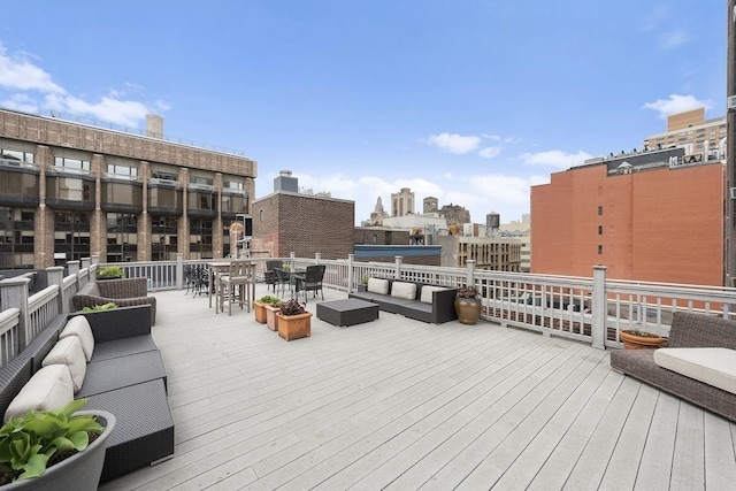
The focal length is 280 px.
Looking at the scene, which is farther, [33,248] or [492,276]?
[33,248]

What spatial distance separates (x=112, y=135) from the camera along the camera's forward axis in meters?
26.6

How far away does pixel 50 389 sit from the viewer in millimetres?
1674

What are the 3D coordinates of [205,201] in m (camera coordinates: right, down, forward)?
(-18.16, -4.88, 31.72)

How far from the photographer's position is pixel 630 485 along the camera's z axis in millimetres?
1757

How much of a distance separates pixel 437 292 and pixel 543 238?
3520cm

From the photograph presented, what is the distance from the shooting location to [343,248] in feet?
53.9

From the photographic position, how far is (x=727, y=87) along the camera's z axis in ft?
37.7

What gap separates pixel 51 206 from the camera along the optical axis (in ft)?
79.4

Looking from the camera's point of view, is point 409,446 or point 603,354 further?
point 603,354

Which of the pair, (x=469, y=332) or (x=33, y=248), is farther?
(x=33, y=248)

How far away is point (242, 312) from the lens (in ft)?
21.1

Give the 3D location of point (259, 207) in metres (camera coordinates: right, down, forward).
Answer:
(-5.80, -2.02, 15.16)

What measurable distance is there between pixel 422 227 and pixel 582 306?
3648cm

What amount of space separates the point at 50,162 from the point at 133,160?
5.66 m

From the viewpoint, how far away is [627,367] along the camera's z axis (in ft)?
10.6

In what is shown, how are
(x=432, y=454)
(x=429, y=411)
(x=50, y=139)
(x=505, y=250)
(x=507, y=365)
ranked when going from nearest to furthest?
1. (x=432, y=454)
2. (x=429, y=411)
3. (x=507, y=365)
4. (x=50, y=139)
5. (x=505, y=250)

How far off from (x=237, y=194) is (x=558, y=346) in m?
35.8

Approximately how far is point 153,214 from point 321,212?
23.7m

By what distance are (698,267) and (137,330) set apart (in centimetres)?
3687

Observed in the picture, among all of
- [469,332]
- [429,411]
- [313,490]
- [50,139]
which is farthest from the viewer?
[50,139]

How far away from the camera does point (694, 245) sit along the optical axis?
79.4 feet

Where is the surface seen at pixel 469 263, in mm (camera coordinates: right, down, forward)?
(2095, 379, 5852)
